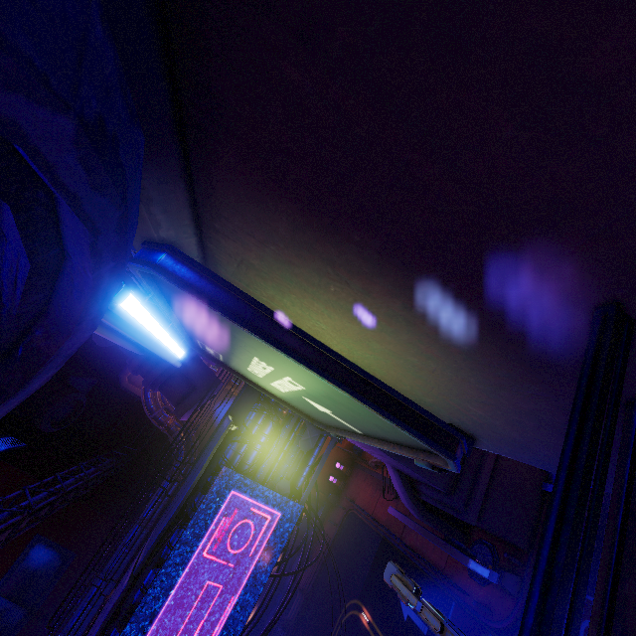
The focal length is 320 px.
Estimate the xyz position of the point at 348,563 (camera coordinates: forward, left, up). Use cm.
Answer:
(2739, -261, -2118)

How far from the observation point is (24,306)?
49.7 inches

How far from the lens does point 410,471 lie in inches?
622

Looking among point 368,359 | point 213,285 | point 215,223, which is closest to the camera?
point 215,223

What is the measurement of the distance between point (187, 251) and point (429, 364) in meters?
3.65

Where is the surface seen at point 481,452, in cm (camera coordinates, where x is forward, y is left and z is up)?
(1600, -823, -678)

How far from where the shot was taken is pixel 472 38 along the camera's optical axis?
4.05ft

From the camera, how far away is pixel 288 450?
1709 cm

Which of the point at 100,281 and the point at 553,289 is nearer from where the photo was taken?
the point at 100,281

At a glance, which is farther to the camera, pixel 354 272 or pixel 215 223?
pixel 215 223

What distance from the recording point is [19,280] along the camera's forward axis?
3.86 ft

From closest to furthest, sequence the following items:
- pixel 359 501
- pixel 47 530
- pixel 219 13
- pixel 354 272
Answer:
pixel 219 13
pixel 354 272
pixel 359 501
pixel 47 530

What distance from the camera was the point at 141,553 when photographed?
9109 mm

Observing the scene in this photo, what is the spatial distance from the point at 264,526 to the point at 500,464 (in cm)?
1184

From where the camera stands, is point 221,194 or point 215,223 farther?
point 215,223

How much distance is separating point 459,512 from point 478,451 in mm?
2993

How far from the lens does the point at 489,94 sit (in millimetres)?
1357

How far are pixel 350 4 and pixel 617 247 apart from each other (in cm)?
171

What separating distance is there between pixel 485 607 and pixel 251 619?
11.0 m

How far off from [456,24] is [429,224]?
40.9 inches

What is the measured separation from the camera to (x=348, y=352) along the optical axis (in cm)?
520

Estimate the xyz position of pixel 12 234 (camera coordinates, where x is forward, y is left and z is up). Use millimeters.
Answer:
(1035, 995, 273)

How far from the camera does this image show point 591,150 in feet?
4.39
